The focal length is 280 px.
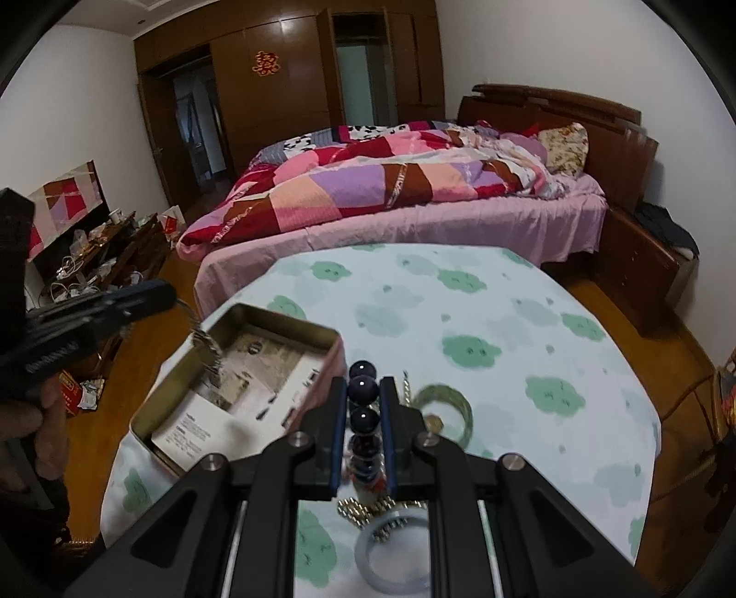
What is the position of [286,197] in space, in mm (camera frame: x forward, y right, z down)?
(880, -249, -396)

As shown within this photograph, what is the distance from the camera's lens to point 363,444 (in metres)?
0.119

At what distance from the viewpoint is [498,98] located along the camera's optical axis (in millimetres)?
1661

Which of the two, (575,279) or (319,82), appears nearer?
(575,279)

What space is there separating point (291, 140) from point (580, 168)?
1915 millimetres

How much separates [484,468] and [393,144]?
133.1 centimetres

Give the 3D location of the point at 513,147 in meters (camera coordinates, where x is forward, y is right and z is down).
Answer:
(1.105, 0.793, -0.858)

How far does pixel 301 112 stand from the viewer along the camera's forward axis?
2511 mm

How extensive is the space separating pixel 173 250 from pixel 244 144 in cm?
150.6

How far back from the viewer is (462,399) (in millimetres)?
236

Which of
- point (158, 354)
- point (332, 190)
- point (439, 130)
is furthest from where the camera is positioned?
point (439, 130)

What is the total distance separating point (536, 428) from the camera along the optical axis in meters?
0.209

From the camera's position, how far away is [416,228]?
2.986 feet

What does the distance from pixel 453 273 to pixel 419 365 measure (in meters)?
0.164

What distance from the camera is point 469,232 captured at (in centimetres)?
94.6

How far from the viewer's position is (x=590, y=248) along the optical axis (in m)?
1.083

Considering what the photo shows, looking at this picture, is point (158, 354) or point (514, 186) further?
point (158, 354)
